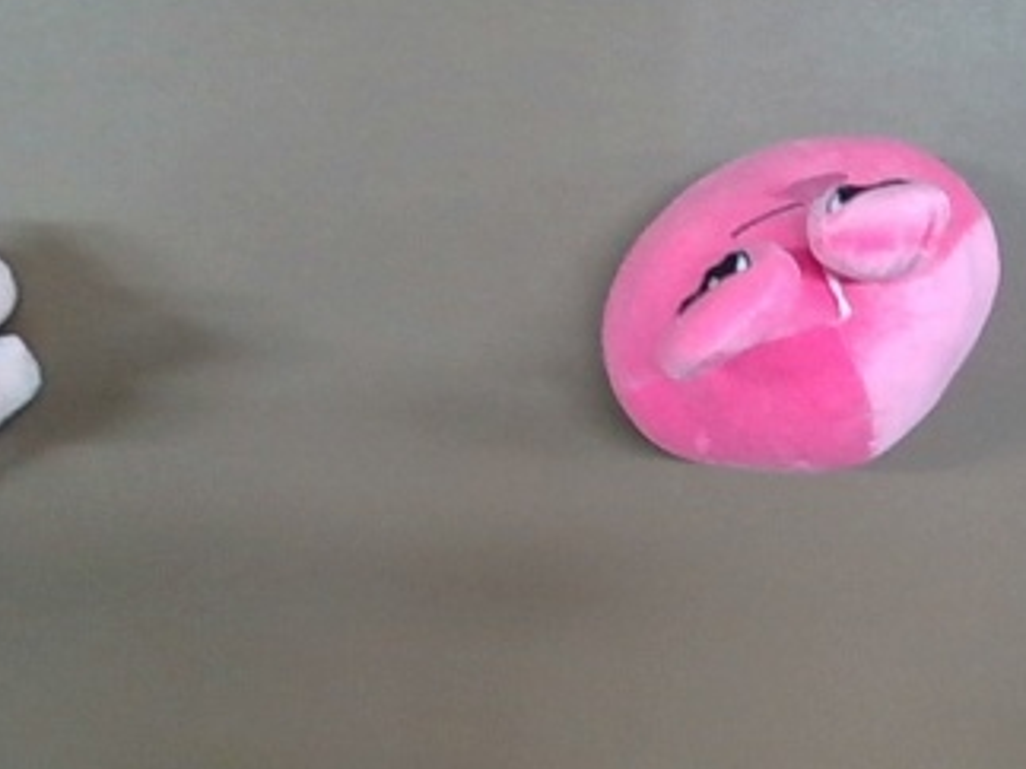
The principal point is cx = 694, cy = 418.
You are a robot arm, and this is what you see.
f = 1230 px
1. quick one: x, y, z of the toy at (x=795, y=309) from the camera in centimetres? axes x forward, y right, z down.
48.7, 4.0, -4.3
